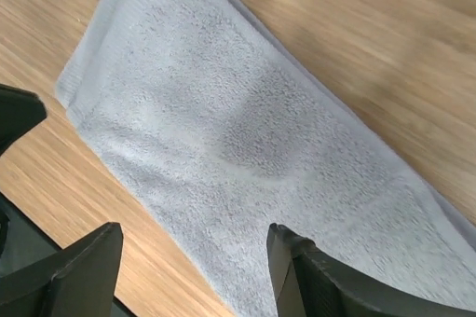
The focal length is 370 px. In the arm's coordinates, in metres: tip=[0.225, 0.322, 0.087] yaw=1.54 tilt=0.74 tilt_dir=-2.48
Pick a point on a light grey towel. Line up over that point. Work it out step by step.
Light grey towel: pixel (191, 103)
Going straight down, the gripper lands at: (257, 184)
Error right in the picture ≈ -0.043 m
Error up in the picture ≈ 0.043 m
Picture right, in the arm's axes = (cos(yaw), sin(yaw)) = (cos(1.54), sin(1.54)) = (0.031, 1.000)
Picture up, in the arm's axes = (-sin(yaw), cos(yaw)) = (-1.000, 0.031)
Move = error right × picture right + error up × picture up = -0.043 × (0.031, 1.000) + 0.043 × (-1.000, 0.031) = (-0.044, -0.042) m
New position = tip + move = (0.225, 0.322) + (-0.044, -0.042) = (0.181, 0.280) m
Length of the move = √((-0.044)² + (-0.042)²) = 0.061 m
Already lined up (within 0.02 m)? 0.061 ≥ 0.02, so no
